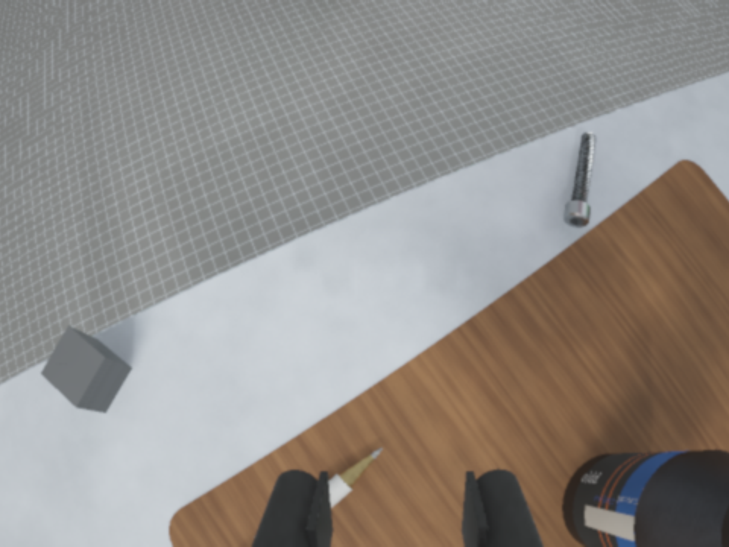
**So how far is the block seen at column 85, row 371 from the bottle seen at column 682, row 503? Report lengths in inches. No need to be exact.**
Roughly 10 in.

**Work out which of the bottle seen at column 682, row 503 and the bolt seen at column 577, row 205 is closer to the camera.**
The bottle.

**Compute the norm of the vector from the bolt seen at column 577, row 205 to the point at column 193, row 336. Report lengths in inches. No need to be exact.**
Roughly 9 in.

